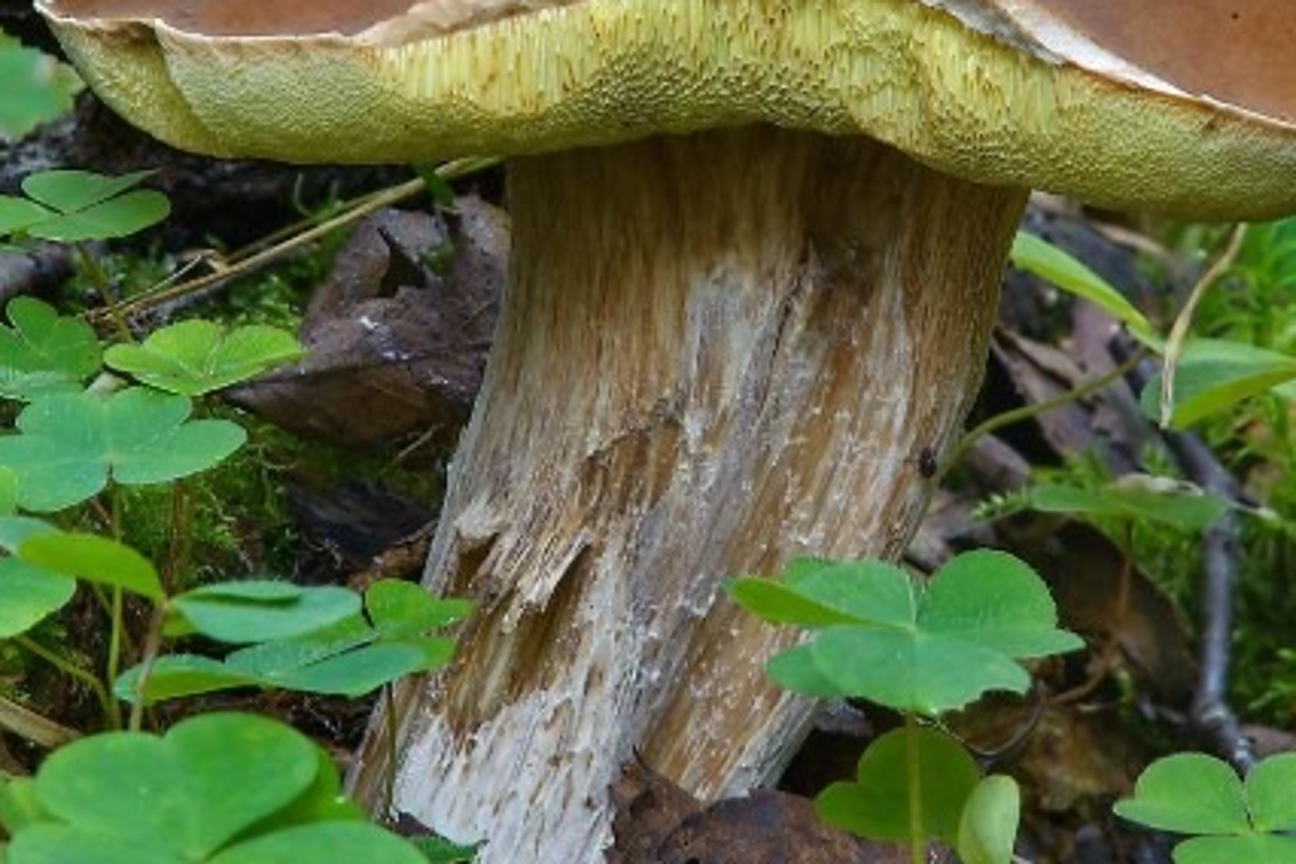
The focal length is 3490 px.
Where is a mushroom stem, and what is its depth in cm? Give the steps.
Location: (679, 463)
Endpoints: (473, 841), (862, 141)
Size in pixels = √((862 − 473)² + (841 − 141)²) = 801 px
Physical size ≈ 7.4 cm
Depth = focal length × physical size / size in pixels = 3490 × 7.4 / 801 = 32.2 cm
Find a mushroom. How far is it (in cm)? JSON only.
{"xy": [749, 86], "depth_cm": 29.3}
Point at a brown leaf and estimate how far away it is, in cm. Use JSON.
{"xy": [737, 862], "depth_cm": 31.6}
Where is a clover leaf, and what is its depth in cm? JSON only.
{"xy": [211, 853], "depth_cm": 25.9}
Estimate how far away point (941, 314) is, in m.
0.330
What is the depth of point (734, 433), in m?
0.321
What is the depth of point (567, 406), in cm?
32.4
